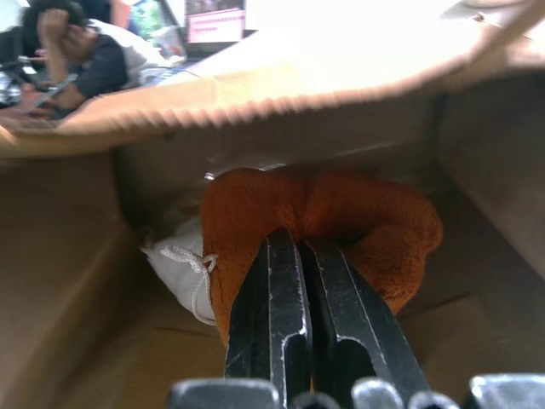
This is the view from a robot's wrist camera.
Prompt: The spot at pixel (215,196) is how far from the camera? (Unit: centimetres) Roughly is fine. Tell me briefly.
Response: The spot at pixel (215,196) sits 12 cm from the camera.

Prompt: Camera distance of the orange-brown plush toy at (363,213)? (Unit: centimetres) Roughly is fine. Answer in a sentence.
Response: From where the picture was taken, the orange-brown plush toy at (363,213) is about 11 cm away.

Prompt: What's the camera's distance to the spot at pixel (400,268)? (Unit: centimetres) Roughly is fine. Tell me briefly.
Response: The depth of the spot at pixel (400,268) is 9 cm.

Prompt: Work out how far the spot at pixel (400,268) is from the orange-brown plush toy at (363,213). (Unit: centimetres) Roughly is fine. Answer in a sentence.
Response: From the spot at pixel (400,268) to the orange-brown plush toy at (363,213) it is 2 cm.

Prompt: What's the 3D distance the spot at pixel (399,295) to the spot at pixel (410,212)? (Unit: centimetres) Roughly is fine. Answer in a sentence.
Response: distance from the spot at pixel (399,295) to the spot at pixel (410,212) is roughly 3 cm

Prompt: I need to know which is nearer the camera, the spot at pixel (347,300) or the spot at pixel (399,295). Answer in a sentence.
Response: Looking at the spot at pixel (347,300) and the spot at pixel (399,295), the camera sits closer to the spot at pixel (347,300).

Prompt: So how far away from us is the spot at pixel (353,348) in this picture? (Unit: centimetres) Roughly is fine. Answer in a sentence.
Response: The distance between the lens and the spot at pixel (353,348) is 6 cm.

Prompt: What's the depth to the spot at pixel (341,346)? (Unit: centimetres) Roughly is fine. Answer in a sentence.
Response: In this image, the depth of the spot at pixel (341,346) is roughly 6 cm.

